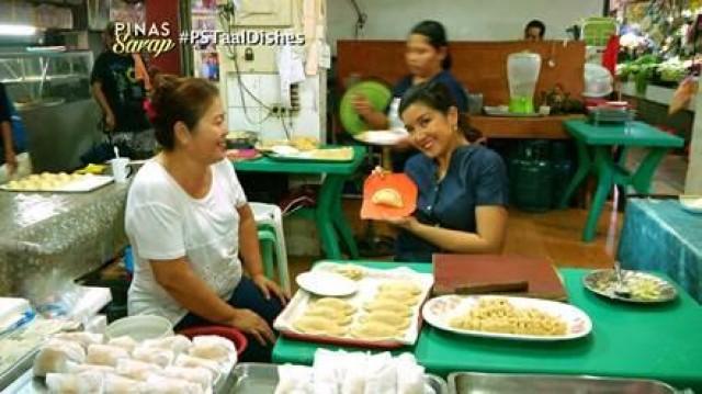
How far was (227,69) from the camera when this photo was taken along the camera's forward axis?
13.4 ft

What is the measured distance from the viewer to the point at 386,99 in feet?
13.3

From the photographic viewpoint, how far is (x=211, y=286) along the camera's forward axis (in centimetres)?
203

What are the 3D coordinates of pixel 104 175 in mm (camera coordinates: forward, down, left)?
(3061, -109, 1223)

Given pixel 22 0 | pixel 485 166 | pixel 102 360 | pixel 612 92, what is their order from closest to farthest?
pixel 102 360
pixel 485 166
pixel 22 0
pixel 612 92

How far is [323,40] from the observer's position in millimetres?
4133

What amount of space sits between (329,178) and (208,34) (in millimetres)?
1280

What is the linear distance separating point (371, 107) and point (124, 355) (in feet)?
9.72

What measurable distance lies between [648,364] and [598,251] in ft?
10.8

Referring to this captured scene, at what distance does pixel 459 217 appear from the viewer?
2096mm

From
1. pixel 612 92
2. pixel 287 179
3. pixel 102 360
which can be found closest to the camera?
pixel 102 360

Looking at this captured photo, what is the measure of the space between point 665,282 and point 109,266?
7.89ft

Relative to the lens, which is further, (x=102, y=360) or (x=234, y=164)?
(x=234, y=164)

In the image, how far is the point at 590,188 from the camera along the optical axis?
5.55m

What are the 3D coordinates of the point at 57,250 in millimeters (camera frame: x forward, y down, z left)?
(2156, 188, 1027)

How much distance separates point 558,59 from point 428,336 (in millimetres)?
4815

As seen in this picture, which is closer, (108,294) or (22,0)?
(108,294)

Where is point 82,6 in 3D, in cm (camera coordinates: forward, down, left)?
(581, -180, 253)

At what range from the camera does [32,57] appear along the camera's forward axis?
5.30 m

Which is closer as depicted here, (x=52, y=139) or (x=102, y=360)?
(x=102, y=360)

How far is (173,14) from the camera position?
3.98 m

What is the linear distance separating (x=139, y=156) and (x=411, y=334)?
12.0 ft

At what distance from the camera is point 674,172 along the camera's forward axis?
715cm
